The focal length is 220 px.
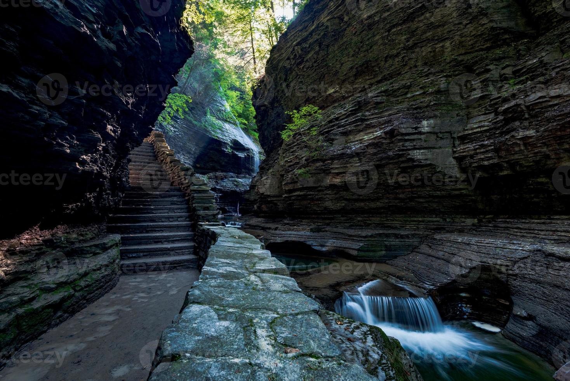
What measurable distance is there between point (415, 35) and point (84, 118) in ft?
37.8

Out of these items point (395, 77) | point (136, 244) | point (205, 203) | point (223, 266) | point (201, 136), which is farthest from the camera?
point (201, 136)

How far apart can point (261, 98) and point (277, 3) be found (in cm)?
809

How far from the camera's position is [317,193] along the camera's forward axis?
10484 millimetres

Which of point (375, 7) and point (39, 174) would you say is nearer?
point (39, 174)

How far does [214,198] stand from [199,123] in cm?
1530

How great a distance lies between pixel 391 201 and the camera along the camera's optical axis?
28.5 ft

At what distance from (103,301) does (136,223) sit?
137 inches

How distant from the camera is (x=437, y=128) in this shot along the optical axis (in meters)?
7.82

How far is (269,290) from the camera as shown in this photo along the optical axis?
239cm

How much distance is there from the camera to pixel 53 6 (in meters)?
2.80

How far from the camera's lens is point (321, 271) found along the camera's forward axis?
23.9 feet

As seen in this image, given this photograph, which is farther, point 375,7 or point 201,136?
point 201,136

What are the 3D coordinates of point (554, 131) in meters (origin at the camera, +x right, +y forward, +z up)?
(6.82, 5.67, 1.50)

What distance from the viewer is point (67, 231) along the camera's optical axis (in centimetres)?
424

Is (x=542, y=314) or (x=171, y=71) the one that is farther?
(x=171, y=71)

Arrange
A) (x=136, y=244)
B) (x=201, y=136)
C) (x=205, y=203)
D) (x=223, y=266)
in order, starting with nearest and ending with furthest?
1. (x=223, y=266)
2. (x=136, y=244)
3. (x=205, y=203)
4. (x=201, y=136)

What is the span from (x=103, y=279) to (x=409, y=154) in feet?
29.9

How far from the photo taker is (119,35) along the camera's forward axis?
416 cm

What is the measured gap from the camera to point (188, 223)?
7.50 metres

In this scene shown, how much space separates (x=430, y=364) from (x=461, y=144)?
259 inches

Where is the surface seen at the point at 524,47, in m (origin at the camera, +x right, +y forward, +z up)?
(7.81, 7.32, 4.67)

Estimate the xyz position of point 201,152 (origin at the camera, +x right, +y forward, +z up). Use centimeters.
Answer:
(-766, 2061, 345)
